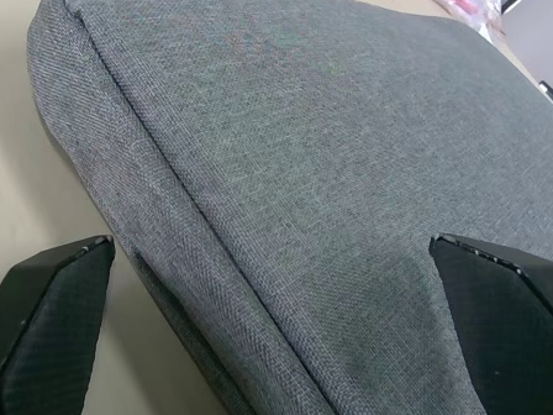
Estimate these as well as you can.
For my depth test, please say which of the surface at <143, 234> and the surface at <388, 111> is the farther object. The surface at <388, 111> is further away.
What's the depth of the surface at <138, 93> in this frame? That's 97 mm.
Please determine whether the surface at <501, 189> is closer to the camera than the surface at <104, 126>. Reply YES or NO. NO
Need depth of the surface at <442, 127> from the camera. Somewhere near 160 mm.
Kindly provide the distance between the surface at <501, 189> and the surface at <485, 156>. Somewhere around 14 mm.
What's the depth to the surface at <485, 156>? I'd say 167 mm.
For the log: distance between the surface at <138, 93> and the surface at <388, 111>? Best guess: 80 mm.
